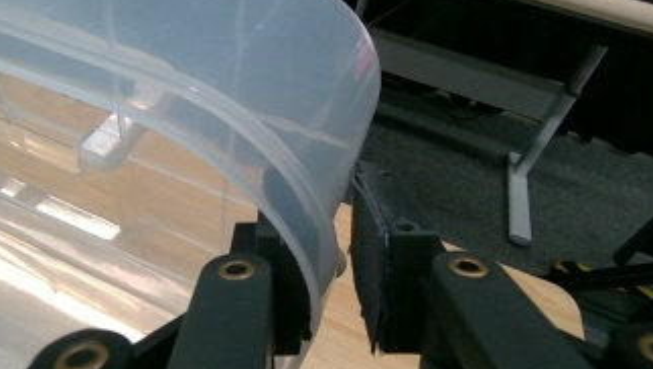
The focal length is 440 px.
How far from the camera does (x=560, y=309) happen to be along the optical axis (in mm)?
448

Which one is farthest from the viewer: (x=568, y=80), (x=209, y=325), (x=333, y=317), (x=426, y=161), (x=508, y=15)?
(x=426, y=161)

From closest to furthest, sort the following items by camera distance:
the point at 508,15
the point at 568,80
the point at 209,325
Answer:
the point at 209,325
the point at 508,15
the point at 568,80

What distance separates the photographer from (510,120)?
81.85 inches

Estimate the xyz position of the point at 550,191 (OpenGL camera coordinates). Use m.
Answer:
(0.846, -0.025, -1.742)

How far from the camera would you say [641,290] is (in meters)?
1.372

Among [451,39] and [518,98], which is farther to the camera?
[451,39]

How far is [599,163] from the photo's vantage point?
196.5 centimetres

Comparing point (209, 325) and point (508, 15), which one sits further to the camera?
point (508, 15)

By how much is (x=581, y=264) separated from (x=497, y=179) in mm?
403

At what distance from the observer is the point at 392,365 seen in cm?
35.9

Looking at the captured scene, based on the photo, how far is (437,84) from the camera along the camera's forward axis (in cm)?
164.9

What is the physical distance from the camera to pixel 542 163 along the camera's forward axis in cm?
187.2

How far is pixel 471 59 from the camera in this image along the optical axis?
1587 mm

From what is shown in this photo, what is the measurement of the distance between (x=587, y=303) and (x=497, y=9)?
88.1 cm

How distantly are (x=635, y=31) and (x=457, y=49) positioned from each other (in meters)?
0.883

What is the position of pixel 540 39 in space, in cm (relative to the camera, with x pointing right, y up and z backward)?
(79.0, 53.9, -167.4)

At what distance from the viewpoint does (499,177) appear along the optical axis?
5.697 ft

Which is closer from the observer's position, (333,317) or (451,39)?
(333,317)

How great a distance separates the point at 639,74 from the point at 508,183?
0.725 m

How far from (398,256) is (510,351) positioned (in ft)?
0.084

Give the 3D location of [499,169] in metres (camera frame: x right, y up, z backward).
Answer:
(0.675, 0.061, -1.782)

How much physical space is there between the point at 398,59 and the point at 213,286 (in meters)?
1.654
